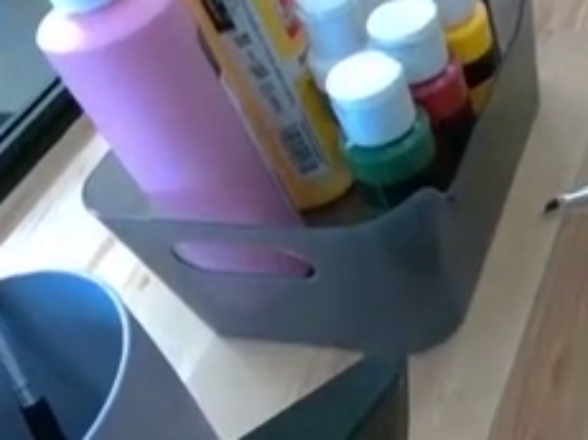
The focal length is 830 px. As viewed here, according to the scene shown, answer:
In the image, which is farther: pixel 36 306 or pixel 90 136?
pixel 90 136

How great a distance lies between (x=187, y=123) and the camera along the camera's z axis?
1.004ft

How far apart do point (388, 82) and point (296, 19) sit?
76 millimetres

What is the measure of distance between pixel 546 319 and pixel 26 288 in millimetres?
183

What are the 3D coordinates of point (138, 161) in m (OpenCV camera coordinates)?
(-0.053, -0.020, 0.316)

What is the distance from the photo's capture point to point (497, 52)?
345 millimetres

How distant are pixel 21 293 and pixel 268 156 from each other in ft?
0.543

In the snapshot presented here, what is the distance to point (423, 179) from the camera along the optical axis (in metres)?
0.301

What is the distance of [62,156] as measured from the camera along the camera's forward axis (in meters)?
0.524

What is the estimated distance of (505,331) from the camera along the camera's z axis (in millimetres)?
313

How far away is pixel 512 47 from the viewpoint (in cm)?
35.2

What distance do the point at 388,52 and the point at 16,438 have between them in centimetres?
17.1

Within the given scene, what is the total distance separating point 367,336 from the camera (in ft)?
1.055

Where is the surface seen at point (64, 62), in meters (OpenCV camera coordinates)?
(-0.071, -0.051, 0.293)

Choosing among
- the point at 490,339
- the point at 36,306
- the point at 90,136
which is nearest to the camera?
the point at 36,306

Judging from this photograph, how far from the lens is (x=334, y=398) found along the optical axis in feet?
0.290

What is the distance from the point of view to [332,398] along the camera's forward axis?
88 millimetres

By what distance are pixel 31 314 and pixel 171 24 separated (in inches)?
4.42

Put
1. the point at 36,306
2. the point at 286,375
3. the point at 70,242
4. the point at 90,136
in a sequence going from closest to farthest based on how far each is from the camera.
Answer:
the point at 36,306 → the point at 286,375 → the point at 70,242 → the point at 90,136

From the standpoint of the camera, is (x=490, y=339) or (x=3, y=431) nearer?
(x=3, y=431)

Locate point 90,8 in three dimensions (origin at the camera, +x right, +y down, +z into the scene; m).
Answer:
(-0.062, -0.067, 0.287)

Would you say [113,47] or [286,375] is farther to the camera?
[286,375]

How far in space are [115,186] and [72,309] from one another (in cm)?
11.6
